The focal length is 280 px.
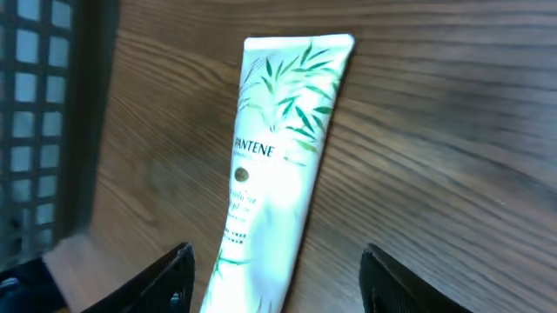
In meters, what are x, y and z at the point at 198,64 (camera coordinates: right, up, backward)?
(-0.062, 0.074, -0.229)

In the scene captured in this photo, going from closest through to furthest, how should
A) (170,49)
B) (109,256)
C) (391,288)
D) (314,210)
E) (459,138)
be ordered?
(391,288) < (459,138) < (314,210) < (170,49) < (109,256)

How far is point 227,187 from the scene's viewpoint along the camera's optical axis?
0.21 metres

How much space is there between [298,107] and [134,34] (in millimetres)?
226

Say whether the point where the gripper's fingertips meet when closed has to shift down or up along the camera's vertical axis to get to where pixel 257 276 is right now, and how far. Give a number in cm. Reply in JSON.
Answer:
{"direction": "down", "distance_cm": 3.3}

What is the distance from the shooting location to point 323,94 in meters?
0.15

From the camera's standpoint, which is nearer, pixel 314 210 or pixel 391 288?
pixel 391 288

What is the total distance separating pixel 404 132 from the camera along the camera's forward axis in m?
0.14

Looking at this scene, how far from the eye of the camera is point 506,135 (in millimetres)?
117

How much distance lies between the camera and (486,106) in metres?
0.12

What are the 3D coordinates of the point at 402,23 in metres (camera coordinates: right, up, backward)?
(0.063, 0.065, -0.139)

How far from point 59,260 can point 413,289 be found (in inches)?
22.24

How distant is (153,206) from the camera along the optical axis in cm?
27.8

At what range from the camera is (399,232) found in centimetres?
14.4

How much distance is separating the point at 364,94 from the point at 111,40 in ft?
0.97

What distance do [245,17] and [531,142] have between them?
17.6cm

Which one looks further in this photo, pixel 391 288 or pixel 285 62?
pixel 285 62

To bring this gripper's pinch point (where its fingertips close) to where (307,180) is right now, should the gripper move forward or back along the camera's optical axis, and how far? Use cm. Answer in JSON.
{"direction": "forward", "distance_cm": 6.6}

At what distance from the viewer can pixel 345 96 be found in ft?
0.52

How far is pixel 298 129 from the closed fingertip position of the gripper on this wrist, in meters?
0.08

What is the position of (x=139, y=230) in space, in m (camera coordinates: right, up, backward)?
(-0.144, -0.080, -0.296)

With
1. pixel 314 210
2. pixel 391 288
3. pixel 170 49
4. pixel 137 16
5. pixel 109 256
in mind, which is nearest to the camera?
pixel 391 288

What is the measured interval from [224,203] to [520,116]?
18.2 cm

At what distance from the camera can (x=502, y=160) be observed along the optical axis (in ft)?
0.39

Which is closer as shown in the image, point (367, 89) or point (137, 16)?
point (367, 89)

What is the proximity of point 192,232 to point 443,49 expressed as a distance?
0.22 meters

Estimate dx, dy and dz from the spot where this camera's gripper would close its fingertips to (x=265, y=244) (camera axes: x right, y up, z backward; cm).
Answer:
(-0.6, -1.5, -6.4)
